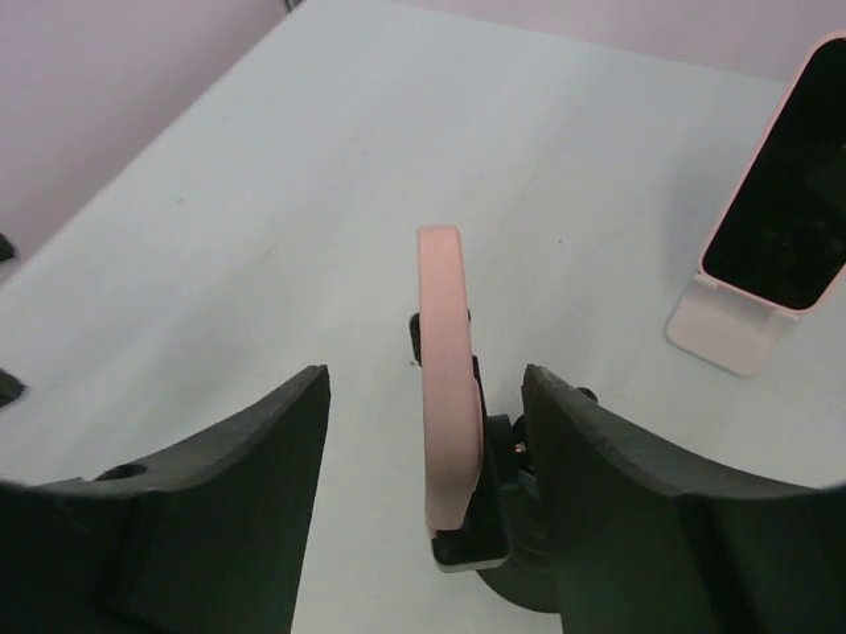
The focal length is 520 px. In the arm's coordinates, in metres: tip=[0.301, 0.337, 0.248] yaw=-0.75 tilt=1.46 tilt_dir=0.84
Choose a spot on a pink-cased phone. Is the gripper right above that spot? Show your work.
Pink-cased phone: pixel (454, 439)
Where the gripper would land: (497, 532)
Offset right in the picture ≈ 0.011 m, ignoring height (the point only appears left of the landing spot because of the viewpoint)
Offset up in the picture ≈ -0.027 m, ignoring height (the point only appears above the landing spot because of the viewpoint)
Picture right, in the arm's axes = (cos(yaw), sin(yaw)) = (cos(-0.75), sin(-0.75)) = (0.732, -0.682)
Picture up, in the arm's axes = (-sin(yaw), cos(yaw)) = (0.682, 0.732)
Move = offset right · picture right + offset up · picture up = 0.011 · (0.732, -0.682) + (-0.027) · (0.682, 0.732) = (-0.010, -0.027) m
Goal = tip + move = (0.301, 0.337) + (-0.010, -0.027) = (0.291, 0.310) m
Length of the move = √((-0.010)² + (-0.027)²) = 0.029 m
Lined up (within 0.02 m)? 0.029 ≥ 0.02, so no
